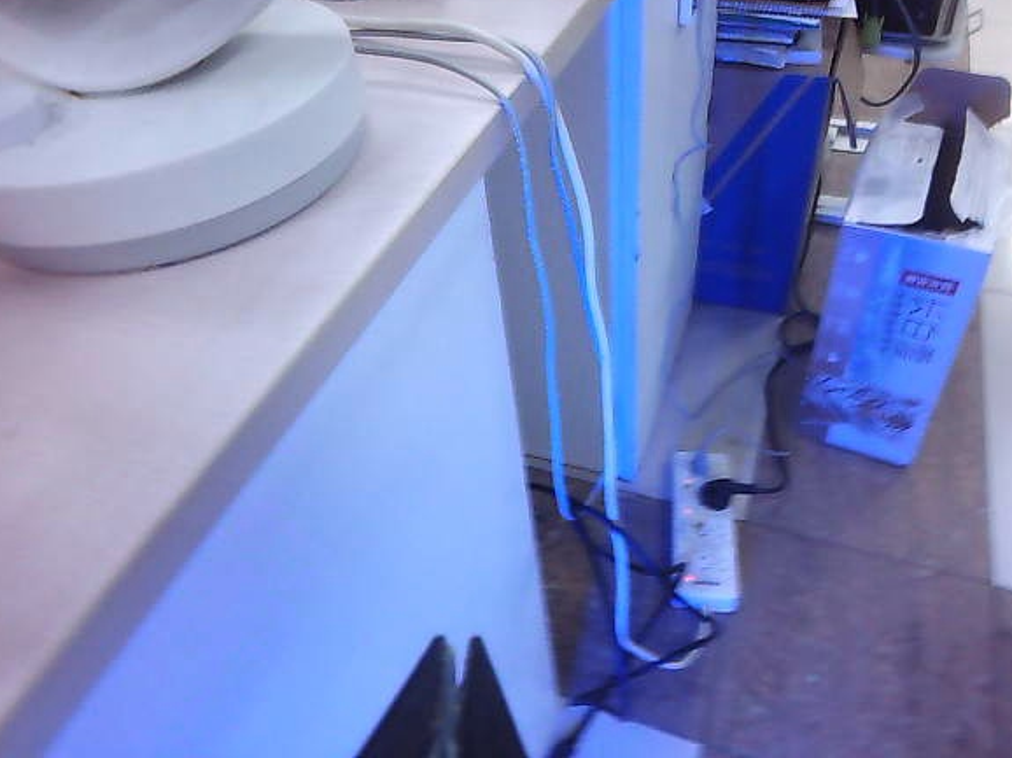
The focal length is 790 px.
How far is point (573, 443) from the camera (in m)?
1.133
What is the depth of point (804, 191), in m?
1.273
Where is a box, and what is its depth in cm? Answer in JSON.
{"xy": [923, 223], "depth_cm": 93.8}
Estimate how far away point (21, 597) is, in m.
0.233
